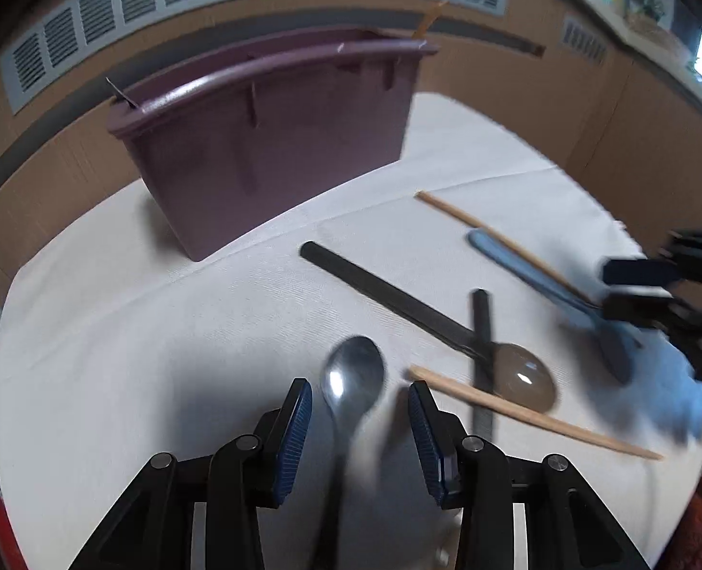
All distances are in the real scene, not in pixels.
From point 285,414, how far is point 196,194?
116 millimetres

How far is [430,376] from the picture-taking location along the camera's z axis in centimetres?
12.8

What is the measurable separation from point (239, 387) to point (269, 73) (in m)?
0.14

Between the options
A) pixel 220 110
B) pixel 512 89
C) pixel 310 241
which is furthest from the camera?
pixel 512 89

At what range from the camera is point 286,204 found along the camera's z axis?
0.18m

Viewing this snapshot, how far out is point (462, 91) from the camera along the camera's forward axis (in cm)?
35.9

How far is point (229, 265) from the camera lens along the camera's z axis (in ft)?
0.54

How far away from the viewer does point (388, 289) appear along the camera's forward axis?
6.12 inches

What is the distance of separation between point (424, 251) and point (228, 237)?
4.72 inches

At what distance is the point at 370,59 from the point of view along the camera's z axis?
0.13 metres

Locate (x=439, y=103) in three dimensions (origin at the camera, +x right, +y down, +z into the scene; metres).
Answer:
(0.110, -0.234, 0.315)

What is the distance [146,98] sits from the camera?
122 millimetres

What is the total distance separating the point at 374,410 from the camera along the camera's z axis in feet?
0.40

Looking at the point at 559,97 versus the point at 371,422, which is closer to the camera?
the point at 371,422

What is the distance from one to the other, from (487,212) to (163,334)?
8.87 inches

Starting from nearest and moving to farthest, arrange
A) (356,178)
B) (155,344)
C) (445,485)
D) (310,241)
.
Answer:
(445,485)
(155,344)
(310,241)
(356,178)

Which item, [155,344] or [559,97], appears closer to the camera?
[155,344]

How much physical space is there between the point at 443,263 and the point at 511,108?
484mm

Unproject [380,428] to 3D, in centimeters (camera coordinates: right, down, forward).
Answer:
(1.3, 6.2, 11.7)

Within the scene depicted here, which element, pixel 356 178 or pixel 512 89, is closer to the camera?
pixel 356 178

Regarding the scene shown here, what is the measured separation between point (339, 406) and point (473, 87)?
478mm

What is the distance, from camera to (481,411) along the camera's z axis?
120 mm

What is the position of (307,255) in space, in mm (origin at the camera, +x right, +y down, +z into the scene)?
(-25, -17, 168)
